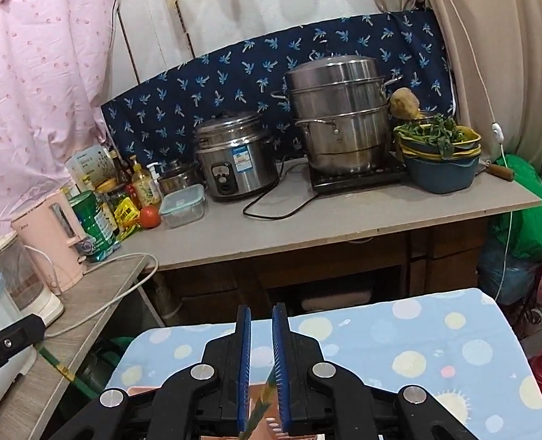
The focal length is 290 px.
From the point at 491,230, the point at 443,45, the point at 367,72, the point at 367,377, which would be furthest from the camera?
the point at 443,45

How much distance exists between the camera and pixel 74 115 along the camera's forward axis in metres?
0.927

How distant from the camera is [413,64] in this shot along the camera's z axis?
0.880 metres

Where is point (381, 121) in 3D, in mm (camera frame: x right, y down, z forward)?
(308, -277, 747)

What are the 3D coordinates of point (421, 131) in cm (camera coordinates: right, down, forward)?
(38.5, -23.2, 66.0)

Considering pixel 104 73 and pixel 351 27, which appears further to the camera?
pixel 104 73

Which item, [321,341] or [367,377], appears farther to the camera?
[321,341]

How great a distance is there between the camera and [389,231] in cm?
60.8

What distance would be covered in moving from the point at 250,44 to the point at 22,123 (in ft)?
2.835

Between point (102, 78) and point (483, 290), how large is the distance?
1778 millimetres

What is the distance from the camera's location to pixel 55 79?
79.1 centimetres

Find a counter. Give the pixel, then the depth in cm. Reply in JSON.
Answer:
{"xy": [305, 227], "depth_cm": 69.1}

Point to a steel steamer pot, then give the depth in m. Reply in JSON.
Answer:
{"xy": [336, 113], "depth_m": 0.717}

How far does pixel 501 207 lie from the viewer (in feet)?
1.814

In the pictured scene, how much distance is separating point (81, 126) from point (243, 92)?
2.240 ft

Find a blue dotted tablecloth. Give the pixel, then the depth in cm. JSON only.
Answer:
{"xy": [424, 350], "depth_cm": 34.0}

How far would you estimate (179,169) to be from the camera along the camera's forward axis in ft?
3.602

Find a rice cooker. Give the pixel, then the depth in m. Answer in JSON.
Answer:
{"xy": [237, 156], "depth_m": 0.874}

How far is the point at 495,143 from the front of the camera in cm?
69.1

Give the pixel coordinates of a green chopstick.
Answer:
(258,411)

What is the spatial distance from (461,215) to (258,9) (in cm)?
106.6

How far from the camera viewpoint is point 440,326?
1.205 feet
